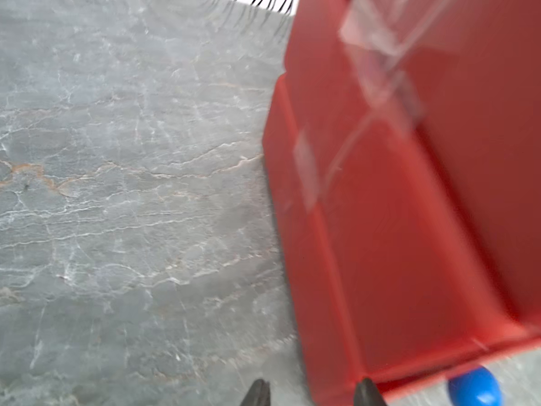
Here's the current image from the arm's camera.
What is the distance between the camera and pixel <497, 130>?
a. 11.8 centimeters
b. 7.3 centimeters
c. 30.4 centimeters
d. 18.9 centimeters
b
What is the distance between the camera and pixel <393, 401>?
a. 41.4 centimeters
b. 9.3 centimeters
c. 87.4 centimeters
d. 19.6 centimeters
d
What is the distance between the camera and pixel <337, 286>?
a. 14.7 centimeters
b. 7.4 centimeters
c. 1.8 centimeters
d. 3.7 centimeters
a
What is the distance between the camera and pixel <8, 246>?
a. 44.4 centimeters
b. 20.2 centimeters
b
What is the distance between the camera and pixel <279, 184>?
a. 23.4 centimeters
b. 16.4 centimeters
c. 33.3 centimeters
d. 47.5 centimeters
a
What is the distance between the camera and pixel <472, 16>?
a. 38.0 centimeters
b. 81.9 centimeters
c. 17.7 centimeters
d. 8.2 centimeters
d
